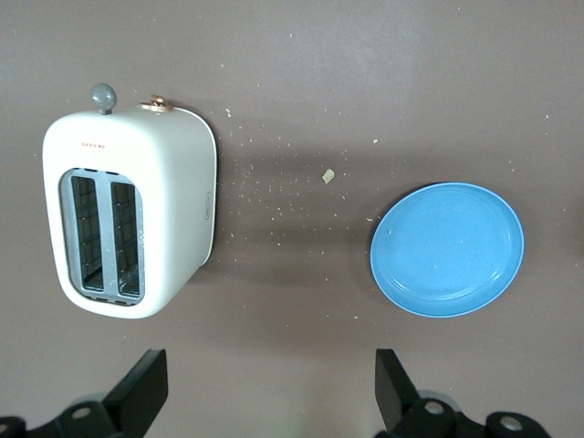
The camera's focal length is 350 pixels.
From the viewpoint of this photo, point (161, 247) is 36.1 cm away.
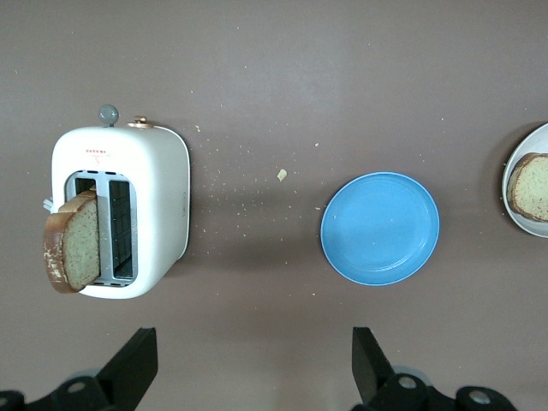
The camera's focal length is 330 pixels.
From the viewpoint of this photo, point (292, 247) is 58.4 cm away.
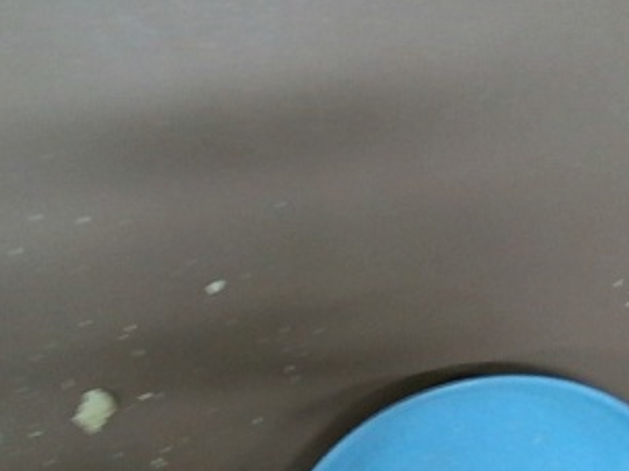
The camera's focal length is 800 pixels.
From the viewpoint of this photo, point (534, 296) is 34.4 cm away.
